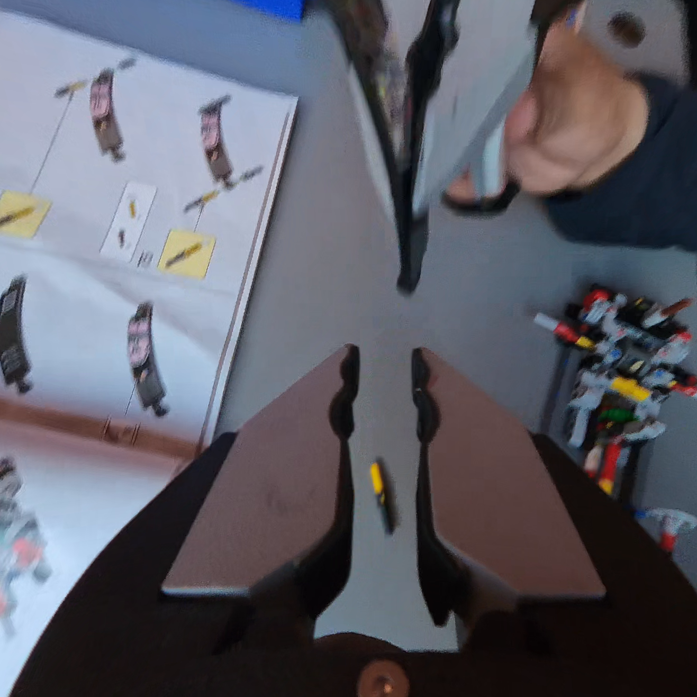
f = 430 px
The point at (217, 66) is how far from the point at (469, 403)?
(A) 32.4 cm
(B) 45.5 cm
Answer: (A)
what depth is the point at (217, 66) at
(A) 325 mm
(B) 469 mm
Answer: (A)
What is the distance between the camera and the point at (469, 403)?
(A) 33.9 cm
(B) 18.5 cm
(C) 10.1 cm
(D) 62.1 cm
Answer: (C)
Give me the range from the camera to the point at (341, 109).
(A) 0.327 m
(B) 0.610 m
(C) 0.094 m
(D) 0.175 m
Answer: (A)
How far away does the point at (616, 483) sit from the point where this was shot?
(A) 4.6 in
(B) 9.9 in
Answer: (B)
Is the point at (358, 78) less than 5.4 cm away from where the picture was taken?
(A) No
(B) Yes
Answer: (A)
